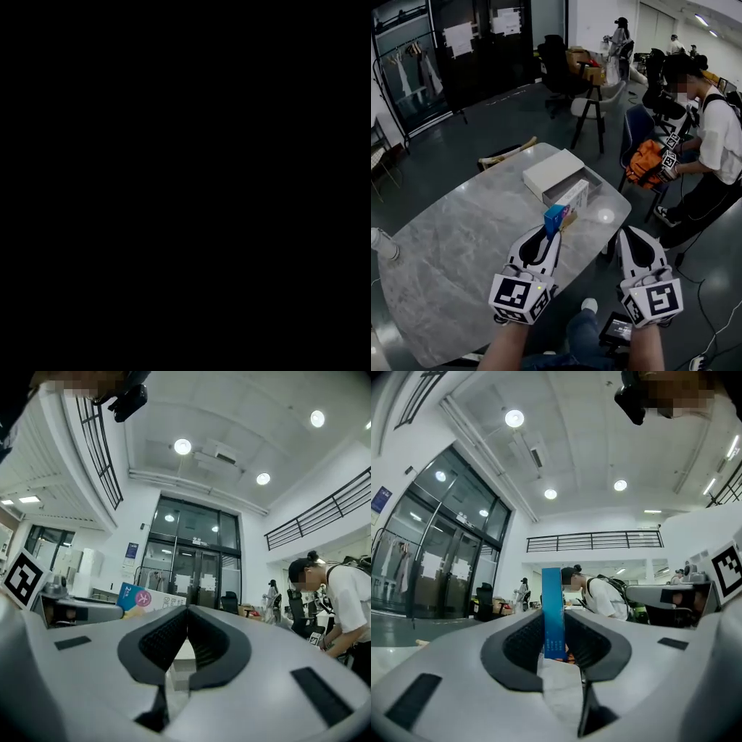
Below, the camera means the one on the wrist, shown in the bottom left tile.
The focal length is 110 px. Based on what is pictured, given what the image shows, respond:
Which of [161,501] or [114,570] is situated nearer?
[114,570]

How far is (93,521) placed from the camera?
2.759 m

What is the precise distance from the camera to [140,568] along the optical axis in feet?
9.788

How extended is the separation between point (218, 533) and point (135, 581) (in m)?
3.277

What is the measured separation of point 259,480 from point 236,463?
1.123m

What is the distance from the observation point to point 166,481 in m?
3.477

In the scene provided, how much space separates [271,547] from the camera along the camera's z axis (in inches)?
148.09

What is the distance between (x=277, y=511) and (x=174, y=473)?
4629mm

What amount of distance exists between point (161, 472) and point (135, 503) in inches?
72.05

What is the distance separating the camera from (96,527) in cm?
276.7

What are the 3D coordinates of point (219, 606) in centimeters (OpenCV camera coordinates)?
(110.2, 161.3, 328.9)

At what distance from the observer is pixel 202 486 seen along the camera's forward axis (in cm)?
355.0

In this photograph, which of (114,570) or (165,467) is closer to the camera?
(114,570)

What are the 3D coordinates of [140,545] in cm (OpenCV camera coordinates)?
(-126.9, -31.6, 300.0)

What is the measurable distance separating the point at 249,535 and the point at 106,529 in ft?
16.001

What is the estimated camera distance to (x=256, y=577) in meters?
3.504

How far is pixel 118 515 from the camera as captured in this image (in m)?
3.053

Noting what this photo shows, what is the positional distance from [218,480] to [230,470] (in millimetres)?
1041

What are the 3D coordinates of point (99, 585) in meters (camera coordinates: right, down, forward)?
(-2.276, 0.786, 2.462)

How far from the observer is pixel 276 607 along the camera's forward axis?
239.8 centimetres

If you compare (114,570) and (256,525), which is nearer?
(114,570)
